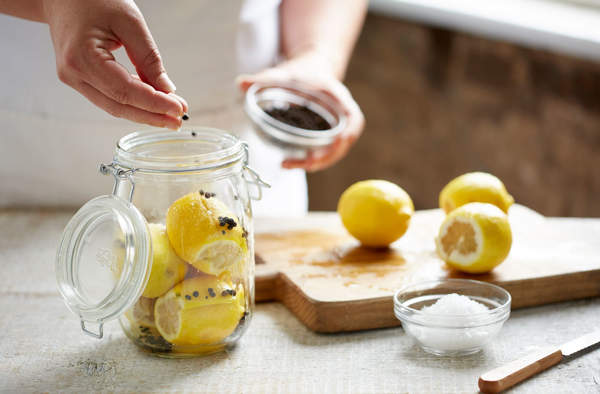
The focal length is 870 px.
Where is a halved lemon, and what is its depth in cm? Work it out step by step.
Pixel: (199, 311)
Opposite edges: (157, 322), (244, 299)
Size in pixels = √((244 − 157)² + (322 − 299)²) = 90 px
Real size ≈ 6.8 cm
Distance from the camera = focal length × real size / size in pixels = 870 × 6.8 / 90 = 65.7 cm
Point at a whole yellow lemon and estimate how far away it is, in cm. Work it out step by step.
Pixel: (376, 212)
Opposite edges: (337, 205), (409, 218)
Size in pixels = √((409 − 337)² + (218 − 205)²) = 73 px
Real size ≈ 7.1 cm
Distance from the camera = focal length × real size / size in pixels = 870 × 7.1 / 73 = 84.6 cm
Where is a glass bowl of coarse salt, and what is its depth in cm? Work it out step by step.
Pixel: (452, 314)
Opposite edges: (394, 313), (508, 314)
Size in pixels = √((508 − 394)² + (314 − 313)²) = 114 px
Real size ≈ 8.9 cm
Distance from the camera = focal length × real size / size in pixels = 870 × 8.9 / 114 = 67.9 cm
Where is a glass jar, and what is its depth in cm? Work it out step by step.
Pixel: (166, 244)
Opposite edges: (140, 347), (198, 127)
Size in pixels = √((198 − 140)² + (347 − 127)²) = 228 px
Real size ≈ 17.1 cm
Distance from the camera = focal length × real size / size in pixels = 870 × 17.1 / 228 = 65.3 cm
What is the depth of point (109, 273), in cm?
64.7
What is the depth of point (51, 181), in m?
1.001
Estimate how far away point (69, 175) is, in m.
0.998
